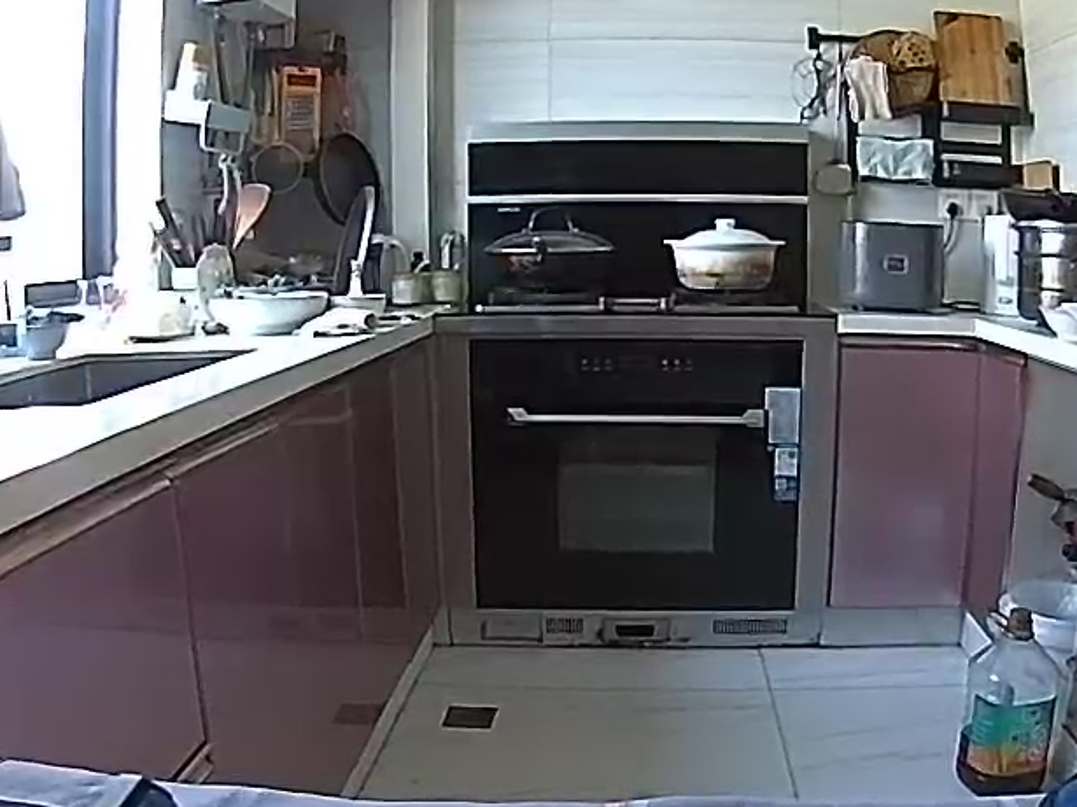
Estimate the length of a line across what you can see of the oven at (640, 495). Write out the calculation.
Real span ≈ 75.2 cm
Edge pixels: (638, 643), (643, 322)
Span in pixels = √((643 - 638)² + (643 - 322)²) = 321 px
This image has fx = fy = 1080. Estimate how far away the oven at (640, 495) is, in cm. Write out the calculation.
Distance = focal length · real span / span in pixels = 1080 · 75.2 / 321 = 253.0 cm
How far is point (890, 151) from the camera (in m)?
2.731
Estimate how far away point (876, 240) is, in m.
2.419
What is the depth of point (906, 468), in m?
2.420
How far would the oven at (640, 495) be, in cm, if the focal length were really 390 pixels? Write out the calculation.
Distance = focal length · real span / span in pixels = 390 · 75.2 / 321 = 91.4 cm
